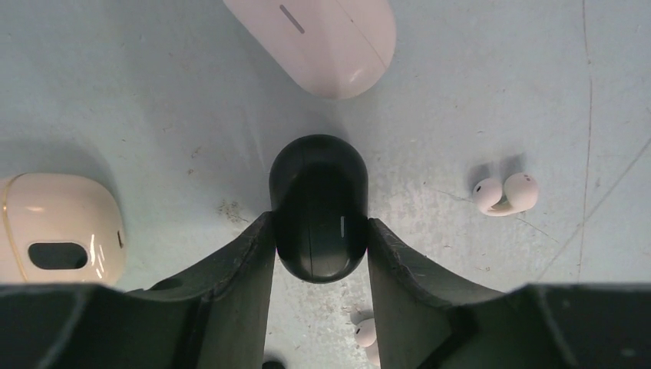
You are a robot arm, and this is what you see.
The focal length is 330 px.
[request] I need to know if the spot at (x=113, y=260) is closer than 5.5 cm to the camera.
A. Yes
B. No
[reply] B
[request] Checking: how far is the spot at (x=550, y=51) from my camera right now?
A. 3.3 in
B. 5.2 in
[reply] B
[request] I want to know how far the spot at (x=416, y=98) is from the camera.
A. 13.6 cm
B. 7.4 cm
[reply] A
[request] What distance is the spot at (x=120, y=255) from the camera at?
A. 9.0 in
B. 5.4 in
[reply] B
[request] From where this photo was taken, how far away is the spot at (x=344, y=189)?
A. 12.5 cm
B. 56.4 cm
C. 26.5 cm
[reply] A
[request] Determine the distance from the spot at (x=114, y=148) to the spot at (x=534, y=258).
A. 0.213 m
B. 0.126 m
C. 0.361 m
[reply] A
